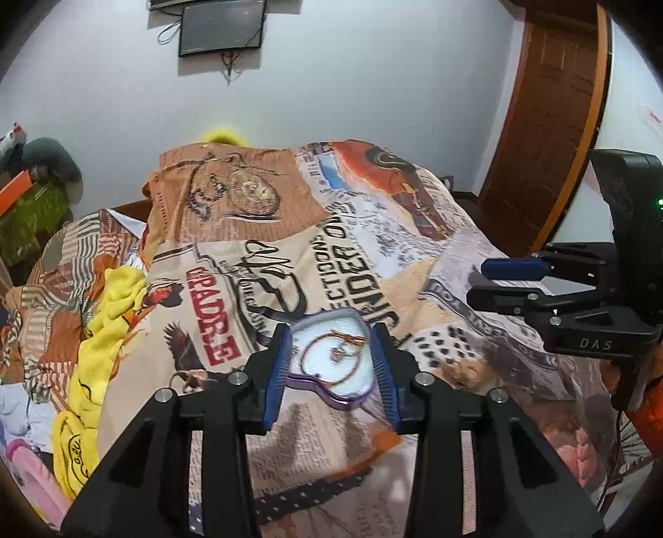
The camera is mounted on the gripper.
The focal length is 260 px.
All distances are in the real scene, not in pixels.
point-to-point distance the spot at <152, 390>–the spot at <180, 210>	0.35 metres.
distance between the spot at <407, 234> and the spot at <434, 208>	0.21 metres.
the spot at <152, 390> or the spot at <284, 126> in front	The spot at <152, 390>.
the spot at <526, 355> depth (from camera)	0.22 metres.
closer to camera (the spot at <407, 234> vs the spot at <361, 482>)	The spot at <361, 482>.
